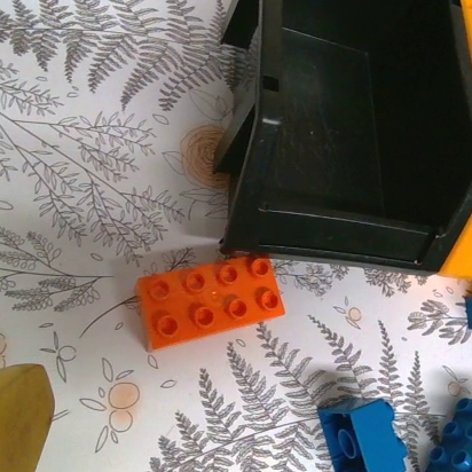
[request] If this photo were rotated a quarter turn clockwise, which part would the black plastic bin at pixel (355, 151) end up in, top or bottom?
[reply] bottom
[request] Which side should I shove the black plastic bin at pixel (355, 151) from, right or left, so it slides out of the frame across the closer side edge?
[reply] left
